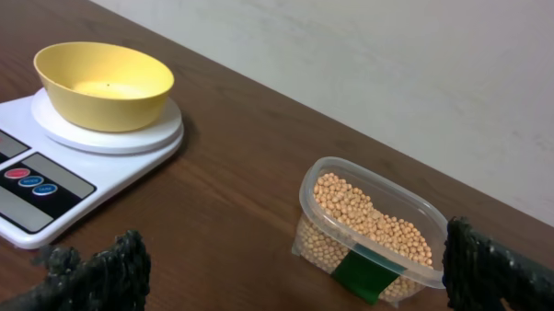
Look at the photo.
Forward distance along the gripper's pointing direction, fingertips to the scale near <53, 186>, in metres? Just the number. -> 0.136
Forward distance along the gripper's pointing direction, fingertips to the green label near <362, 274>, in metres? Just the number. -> 0.125
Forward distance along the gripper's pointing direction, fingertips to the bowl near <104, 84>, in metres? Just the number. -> 0.266
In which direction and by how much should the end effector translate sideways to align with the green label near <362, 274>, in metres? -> right: 0.065
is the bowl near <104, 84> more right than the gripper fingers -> no
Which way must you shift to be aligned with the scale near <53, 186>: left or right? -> left
